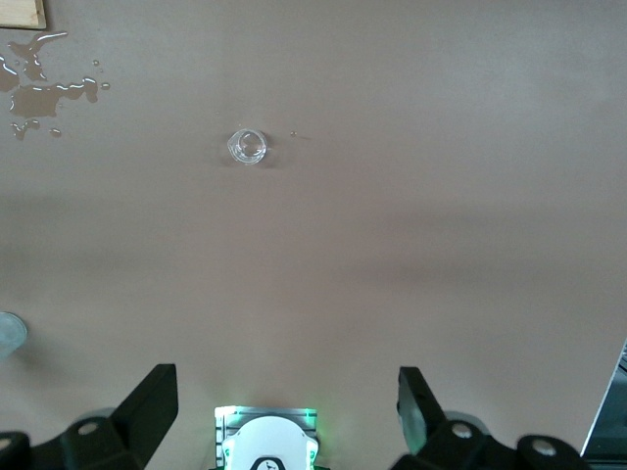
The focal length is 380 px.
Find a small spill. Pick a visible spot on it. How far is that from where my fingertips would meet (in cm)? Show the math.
Where the fingertips would meet: pixel (290, 374), depth ≈ 16.4 cm
Small spill: pixel (31, 100), depth ≈ 54.3 cm
Ahead = object depth - fingertip depth = 54.3 - 16.4 = 37.9 cm
Right of the fingertips ≈ -40.0 cm
Down from the fingertips ≈ -25.7 cm
Distance = √(ahead² + right² + down²) = √(37.9² + (-40.0)² + (-25.7)²) = 60.8 cm
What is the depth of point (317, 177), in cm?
59.6
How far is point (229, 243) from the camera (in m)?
0.624
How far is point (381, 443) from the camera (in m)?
0.775
